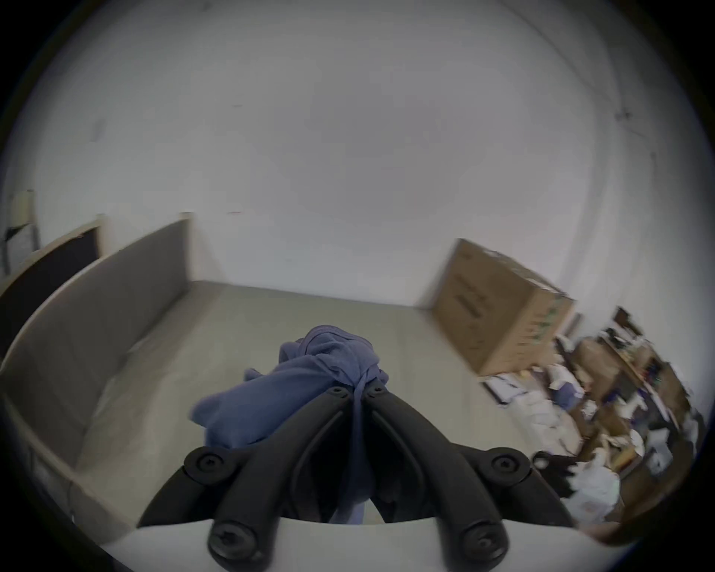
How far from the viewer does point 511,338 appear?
2.403 feet

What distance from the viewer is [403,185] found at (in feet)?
3.17

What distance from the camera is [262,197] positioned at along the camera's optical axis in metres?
0.90

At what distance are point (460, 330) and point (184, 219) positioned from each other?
1.56 metres

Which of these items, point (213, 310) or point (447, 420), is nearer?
point (447, 420)

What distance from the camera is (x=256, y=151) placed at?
787 millimetres

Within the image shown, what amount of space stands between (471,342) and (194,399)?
1.16m

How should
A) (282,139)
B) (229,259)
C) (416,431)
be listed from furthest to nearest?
(229,259), (282,139), (416,431)

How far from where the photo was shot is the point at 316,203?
3.130 feet

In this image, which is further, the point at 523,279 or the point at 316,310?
the point at 316,310

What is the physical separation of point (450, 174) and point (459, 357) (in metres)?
0.96

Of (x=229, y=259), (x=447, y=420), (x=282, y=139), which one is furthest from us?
(x=229, y=259)

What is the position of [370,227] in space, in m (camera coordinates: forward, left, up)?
(1.050, -0.064, 0.302)

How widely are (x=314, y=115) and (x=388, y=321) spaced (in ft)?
3.62

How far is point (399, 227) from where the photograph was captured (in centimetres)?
106.9

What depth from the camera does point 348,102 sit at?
738 millimetres

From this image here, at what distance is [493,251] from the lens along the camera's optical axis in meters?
1.15

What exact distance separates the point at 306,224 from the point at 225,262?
1.657ft

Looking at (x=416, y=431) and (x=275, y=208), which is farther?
(x=275, y=208)

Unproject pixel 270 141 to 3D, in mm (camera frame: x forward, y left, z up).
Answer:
(779, 405, 675)

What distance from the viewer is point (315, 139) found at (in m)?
0.81

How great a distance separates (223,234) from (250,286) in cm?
32.4

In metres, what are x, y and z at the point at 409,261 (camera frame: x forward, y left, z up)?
(1.171, -0.292, 0.144)
